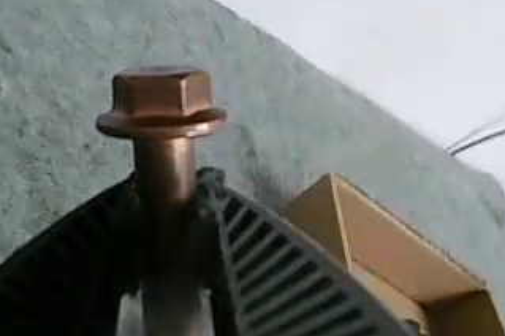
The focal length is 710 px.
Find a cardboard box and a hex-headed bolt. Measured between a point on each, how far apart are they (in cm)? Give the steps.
Cardboard box: at (417, 279), depth ≈ 43.9 cm
Hex-headed bolt: at (160, 103), depth ≈ 10.7 cm
Gap in the image plane ≈ 18.2 cm
Depth gap = 43.9 - 10.7 = 33.2 cm
Distance = sqrt(gap in the image plane^2 + depth gap^2) = sqrt(18.2^2 + 33.2^2) = 37.9 cm
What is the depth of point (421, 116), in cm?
67.9
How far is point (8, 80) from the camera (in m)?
0.306
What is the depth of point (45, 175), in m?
0.285
